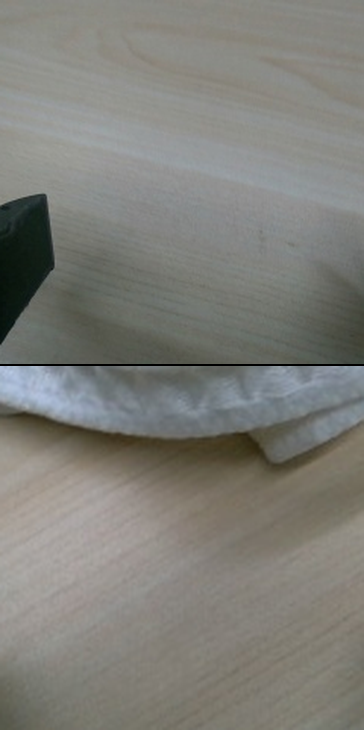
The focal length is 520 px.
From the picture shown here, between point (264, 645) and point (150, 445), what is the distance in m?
0.056

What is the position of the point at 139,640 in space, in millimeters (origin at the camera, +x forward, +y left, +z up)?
(107, 9, -19)

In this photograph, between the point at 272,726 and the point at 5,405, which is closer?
the point at 272,726

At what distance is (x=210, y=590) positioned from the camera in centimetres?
11.3

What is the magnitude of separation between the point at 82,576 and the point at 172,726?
3.7cm

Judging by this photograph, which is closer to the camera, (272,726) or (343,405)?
(272,726)

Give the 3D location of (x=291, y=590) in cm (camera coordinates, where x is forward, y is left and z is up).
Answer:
(11.3, -2.3, -0.9)

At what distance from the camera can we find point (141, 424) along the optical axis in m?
0.120

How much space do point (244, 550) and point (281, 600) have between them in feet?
0.044

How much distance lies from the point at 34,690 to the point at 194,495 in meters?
0.056

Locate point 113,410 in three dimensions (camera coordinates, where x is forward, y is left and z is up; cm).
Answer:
(12.1, 1.6, 3.2)

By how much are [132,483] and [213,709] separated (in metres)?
0.054

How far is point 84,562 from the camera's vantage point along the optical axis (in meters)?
0.113

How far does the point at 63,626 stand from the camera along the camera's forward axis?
0.352 ft

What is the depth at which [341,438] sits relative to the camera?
0.427ft

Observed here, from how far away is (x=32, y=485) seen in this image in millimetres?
122

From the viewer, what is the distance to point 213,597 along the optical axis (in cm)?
11.2

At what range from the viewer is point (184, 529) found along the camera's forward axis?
0.386 ft

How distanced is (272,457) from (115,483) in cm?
3.8

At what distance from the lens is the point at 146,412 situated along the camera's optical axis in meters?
0.119
